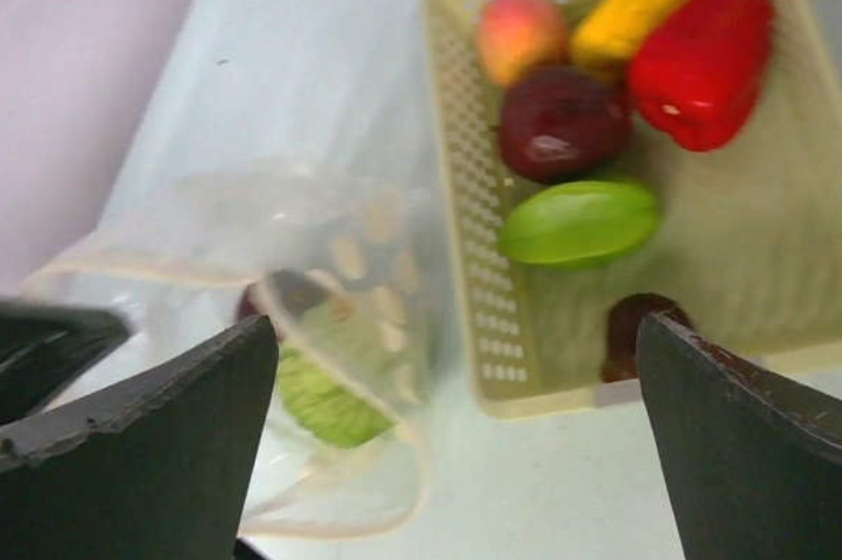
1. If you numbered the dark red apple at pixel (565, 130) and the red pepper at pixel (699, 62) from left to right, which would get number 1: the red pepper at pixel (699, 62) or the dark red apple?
the dark red apple
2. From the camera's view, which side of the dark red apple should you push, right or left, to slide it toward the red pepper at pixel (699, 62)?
left
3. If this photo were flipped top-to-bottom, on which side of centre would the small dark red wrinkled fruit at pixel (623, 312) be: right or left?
right
